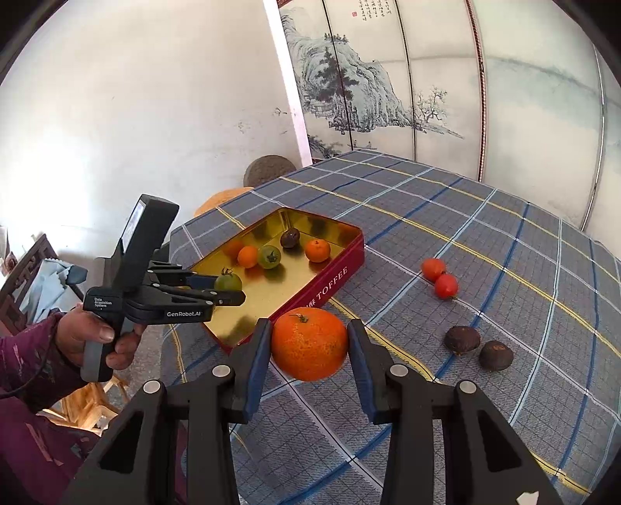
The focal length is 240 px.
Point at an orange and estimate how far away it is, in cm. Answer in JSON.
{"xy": [309, 337], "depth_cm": 10.3}
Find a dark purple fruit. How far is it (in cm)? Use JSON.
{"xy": [496, 356], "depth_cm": 16.9}
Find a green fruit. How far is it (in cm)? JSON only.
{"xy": [268, 253], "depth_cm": 35.6}
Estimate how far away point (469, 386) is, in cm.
5.9
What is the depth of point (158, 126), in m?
1.20
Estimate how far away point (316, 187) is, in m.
0.60
